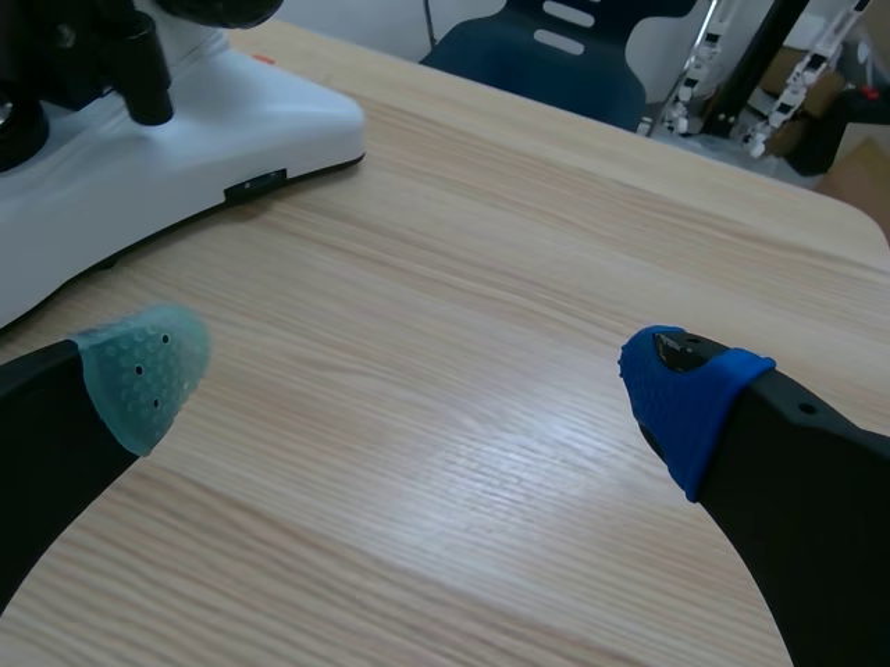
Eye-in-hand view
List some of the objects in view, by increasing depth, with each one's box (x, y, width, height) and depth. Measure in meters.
white microscope: [0, 0, 364, 329]; 0.287 m
dark blue plastic chair: [421, 0, 276, 131]; 1.112 m
cardboard box: [816, 138, 74, 105]; 1.449 m
cardboard box: [759, 47, 87, 71]; 1.499 m

